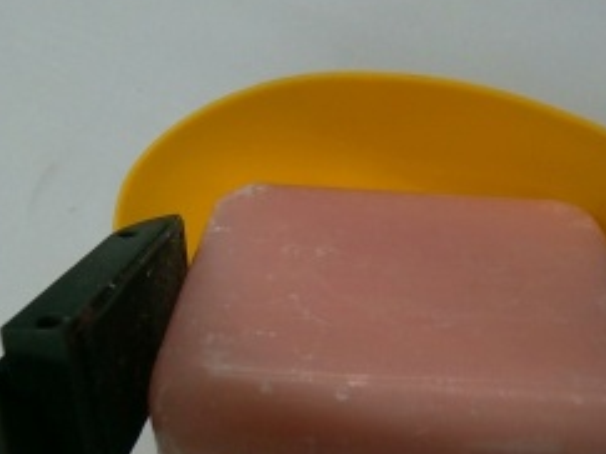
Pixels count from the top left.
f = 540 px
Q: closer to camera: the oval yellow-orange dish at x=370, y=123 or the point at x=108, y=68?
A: The oval yellow-orange dish at x=370, y=123.
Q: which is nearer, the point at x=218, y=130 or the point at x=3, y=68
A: The point at x=218, y=130.
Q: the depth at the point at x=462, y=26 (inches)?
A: Around 6.9 inches.
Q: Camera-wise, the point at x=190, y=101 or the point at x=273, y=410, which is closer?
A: The point at x=273, y=410.
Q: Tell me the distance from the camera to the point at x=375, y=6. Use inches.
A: Around 7.4 inches.
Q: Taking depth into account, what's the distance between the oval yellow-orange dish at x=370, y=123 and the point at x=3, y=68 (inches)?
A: Around 7.1 inches.
